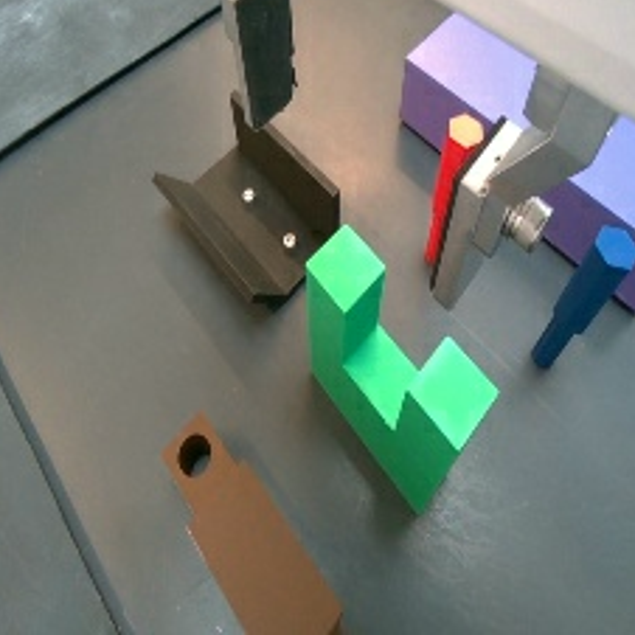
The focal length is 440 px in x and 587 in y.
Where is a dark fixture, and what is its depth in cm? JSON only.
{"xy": [248, 212], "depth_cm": 36.4}
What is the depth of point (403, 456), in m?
0.242
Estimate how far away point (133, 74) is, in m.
0.449
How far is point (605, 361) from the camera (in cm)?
31.2
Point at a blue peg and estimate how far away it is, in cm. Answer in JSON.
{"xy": [580, 296], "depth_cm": 25.0}
